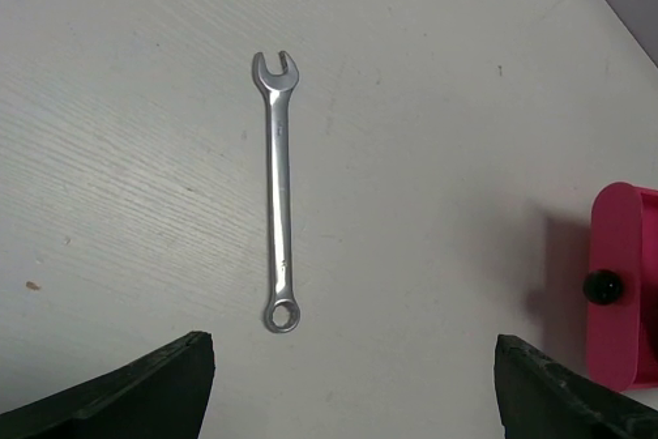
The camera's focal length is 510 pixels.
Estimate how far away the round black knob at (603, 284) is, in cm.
41.1
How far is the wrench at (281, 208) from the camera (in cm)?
34.4
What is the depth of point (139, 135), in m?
0.300
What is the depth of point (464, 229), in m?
0.444
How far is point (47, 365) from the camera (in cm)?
27.6
